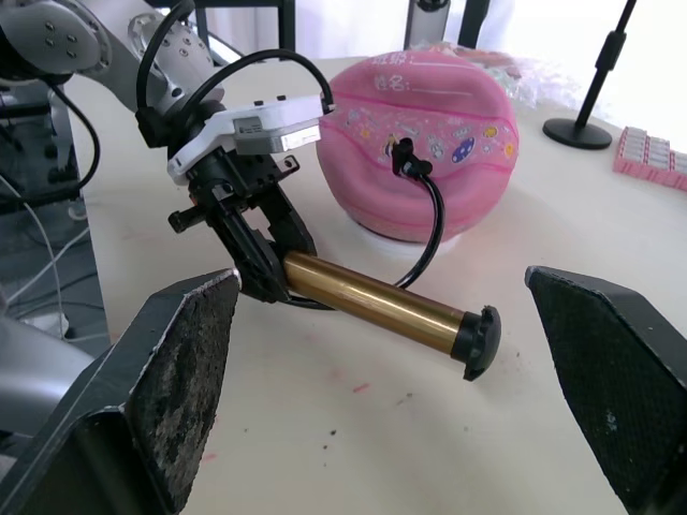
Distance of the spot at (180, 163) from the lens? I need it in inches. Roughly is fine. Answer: 10
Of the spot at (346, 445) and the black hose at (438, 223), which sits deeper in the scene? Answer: black hose at (438, 223)
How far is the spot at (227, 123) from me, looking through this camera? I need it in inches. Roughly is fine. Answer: 9
